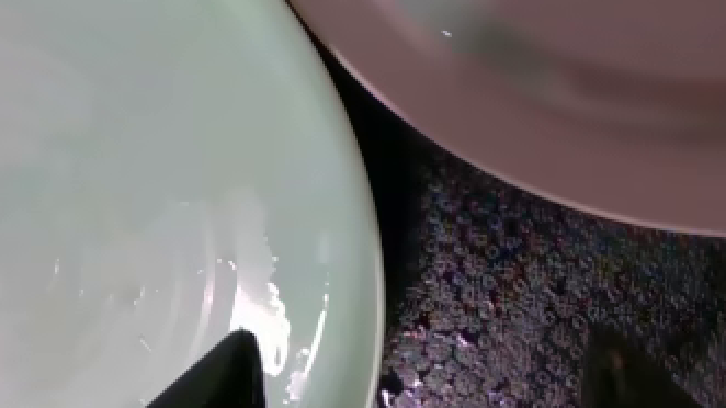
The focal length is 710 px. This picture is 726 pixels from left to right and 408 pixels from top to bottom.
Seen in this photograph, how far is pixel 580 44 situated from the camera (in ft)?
0.455

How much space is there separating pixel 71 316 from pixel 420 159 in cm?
9.4

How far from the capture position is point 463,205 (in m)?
0.158

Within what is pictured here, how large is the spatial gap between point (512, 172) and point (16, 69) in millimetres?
116

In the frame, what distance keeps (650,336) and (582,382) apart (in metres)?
0.019

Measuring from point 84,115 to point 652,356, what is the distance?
140mm

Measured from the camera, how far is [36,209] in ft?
0.575

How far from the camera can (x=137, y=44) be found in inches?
6.27

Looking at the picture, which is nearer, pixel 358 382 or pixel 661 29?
pixel 661 29

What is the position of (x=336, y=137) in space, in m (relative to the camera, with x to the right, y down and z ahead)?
(-0.005, -0.014, 0.150)

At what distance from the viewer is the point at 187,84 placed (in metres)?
0.159

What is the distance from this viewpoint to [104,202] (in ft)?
0.563

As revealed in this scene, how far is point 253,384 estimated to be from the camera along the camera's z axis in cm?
9.6

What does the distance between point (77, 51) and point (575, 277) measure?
4.84 inches

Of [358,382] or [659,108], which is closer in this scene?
[659,108]

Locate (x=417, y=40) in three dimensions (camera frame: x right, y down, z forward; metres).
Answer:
(0.011, -0.033, 0.141)

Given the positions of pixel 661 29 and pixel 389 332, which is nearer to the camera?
pixel 661 29

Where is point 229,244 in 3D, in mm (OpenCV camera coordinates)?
(-30, 9, 167)

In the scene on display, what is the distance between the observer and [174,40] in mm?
156

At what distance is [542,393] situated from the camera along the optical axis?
16.6cm

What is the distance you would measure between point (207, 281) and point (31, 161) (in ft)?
0.165
